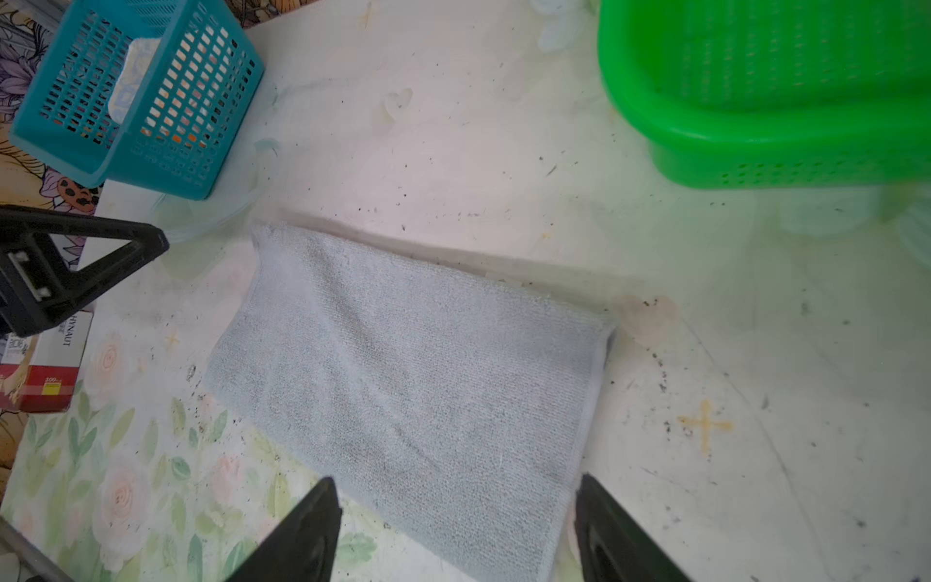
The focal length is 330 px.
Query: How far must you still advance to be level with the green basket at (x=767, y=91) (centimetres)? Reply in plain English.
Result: In the pointing direction, the distance still to close between the jaws and the green basket at (x=767, y=91) is 17.9 cm.
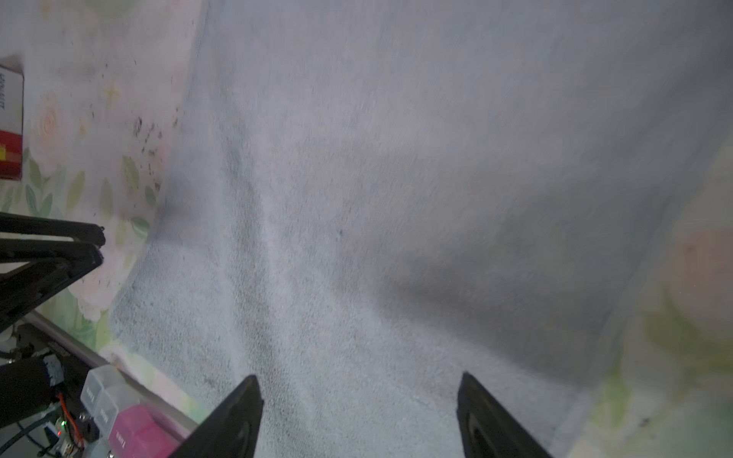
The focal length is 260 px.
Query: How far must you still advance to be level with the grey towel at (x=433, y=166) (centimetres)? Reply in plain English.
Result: In the pointing direction, the distance still to close between the jaws and the grey towel at (x=433, y=166) is 9.4 cm.
